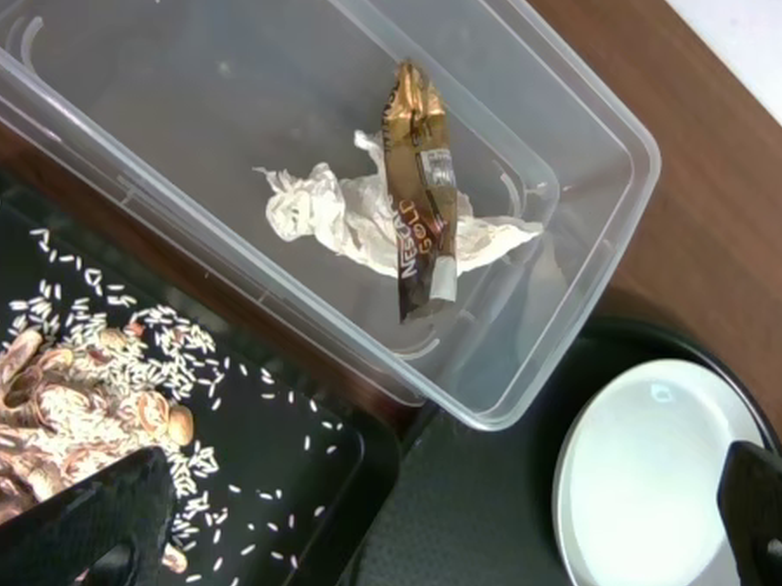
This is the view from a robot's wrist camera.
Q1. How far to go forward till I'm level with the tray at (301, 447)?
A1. 16.6 cm

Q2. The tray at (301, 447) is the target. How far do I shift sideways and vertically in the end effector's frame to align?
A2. Left: 8.3 cm and down: 14.9 cm

